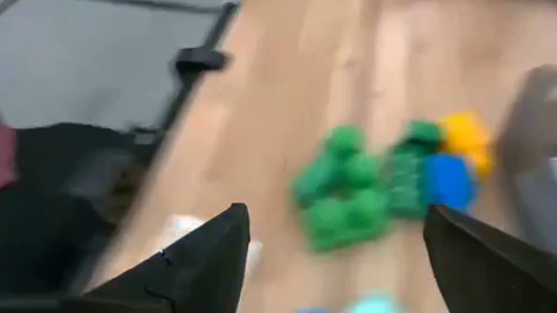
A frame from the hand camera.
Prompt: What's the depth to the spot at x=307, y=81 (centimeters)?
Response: 40.2 cm.

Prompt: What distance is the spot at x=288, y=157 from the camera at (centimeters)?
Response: 34.4 cm.

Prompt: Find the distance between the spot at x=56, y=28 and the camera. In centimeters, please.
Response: 179.8 cm.

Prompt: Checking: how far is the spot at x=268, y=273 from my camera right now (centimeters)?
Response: 28.1 cm.

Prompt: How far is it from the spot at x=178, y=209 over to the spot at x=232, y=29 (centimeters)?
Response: 24.5 cm.

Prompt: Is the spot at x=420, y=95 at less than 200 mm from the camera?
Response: No.

